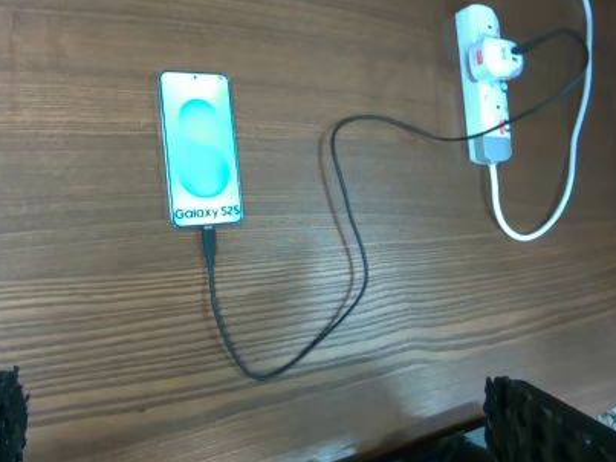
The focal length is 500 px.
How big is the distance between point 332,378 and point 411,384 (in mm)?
112

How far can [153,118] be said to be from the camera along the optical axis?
443 millimetres

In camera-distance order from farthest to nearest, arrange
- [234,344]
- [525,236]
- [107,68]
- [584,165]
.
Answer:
[584,165] → [525,236] → [234,344] → [107,68]

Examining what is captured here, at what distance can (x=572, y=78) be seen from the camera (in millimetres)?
806

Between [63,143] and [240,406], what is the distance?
0.287 metres

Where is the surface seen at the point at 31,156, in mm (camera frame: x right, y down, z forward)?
(-227, -61, 386)

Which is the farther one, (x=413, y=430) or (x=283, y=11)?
(x=413, y=430)

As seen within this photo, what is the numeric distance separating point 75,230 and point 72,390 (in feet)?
0.433

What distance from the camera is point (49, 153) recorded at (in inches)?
15.49

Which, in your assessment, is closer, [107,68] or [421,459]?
[107,68]

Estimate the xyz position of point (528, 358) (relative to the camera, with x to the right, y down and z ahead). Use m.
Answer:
(0.294, 0.172, 0.694)

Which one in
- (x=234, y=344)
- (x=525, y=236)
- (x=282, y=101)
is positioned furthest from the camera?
(x=525, y=236)

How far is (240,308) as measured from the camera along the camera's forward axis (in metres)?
0.475

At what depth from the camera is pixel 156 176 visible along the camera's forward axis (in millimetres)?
440

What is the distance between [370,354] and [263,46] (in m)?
0.349

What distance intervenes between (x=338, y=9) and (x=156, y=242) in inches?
13.41

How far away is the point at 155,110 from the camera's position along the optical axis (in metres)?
0.444

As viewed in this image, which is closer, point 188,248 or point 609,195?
point 188,248

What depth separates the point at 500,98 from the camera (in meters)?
0.668

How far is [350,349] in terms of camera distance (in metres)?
0.540

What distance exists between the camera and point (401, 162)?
59.9cm

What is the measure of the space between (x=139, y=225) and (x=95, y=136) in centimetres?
8.6

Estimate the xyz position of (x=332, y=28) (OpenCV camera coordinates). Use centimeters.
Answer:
(2.6, -22.9, 56.1)
